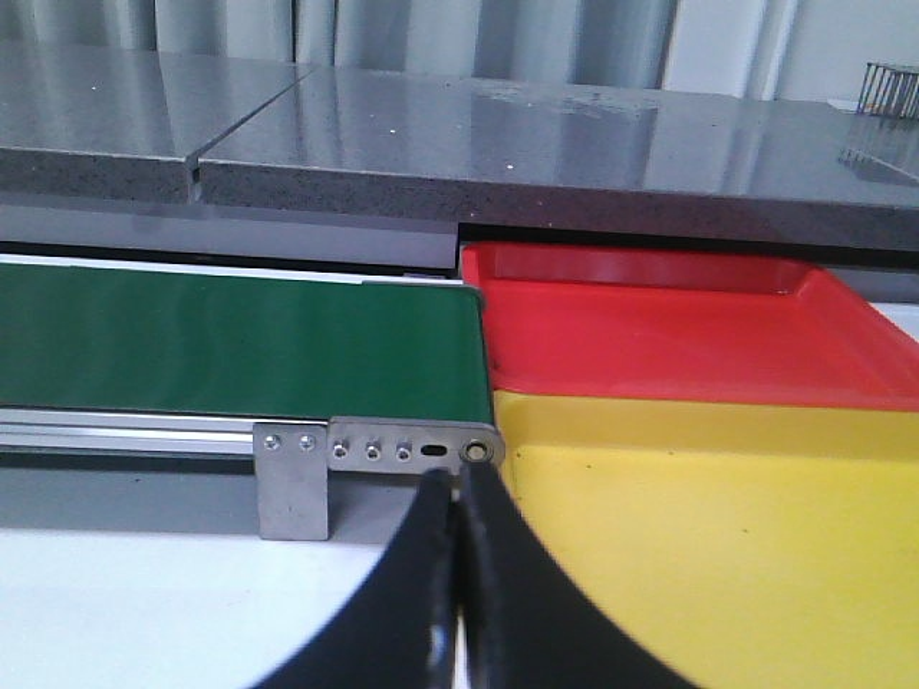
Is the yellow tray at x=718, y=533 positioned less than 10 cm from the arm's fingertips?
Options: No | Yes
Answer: No
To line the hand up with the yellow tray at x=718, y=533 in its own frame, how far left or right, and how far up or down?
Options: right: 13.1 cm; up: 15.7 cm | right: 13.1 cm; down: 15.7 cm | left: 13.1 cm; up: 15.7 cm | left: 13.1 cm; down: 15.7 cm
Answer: right: 13.1 cm; down: 15.7 cm
